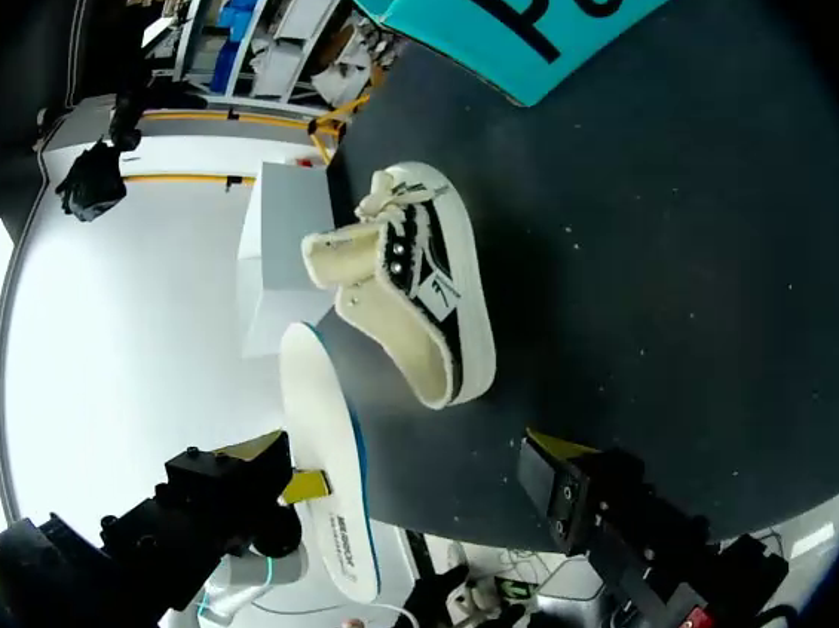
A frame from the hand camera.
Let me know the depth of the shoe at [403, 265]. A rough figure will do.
That's 24 cm.
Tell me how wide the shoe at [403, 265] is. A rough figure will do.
18 cm wide.
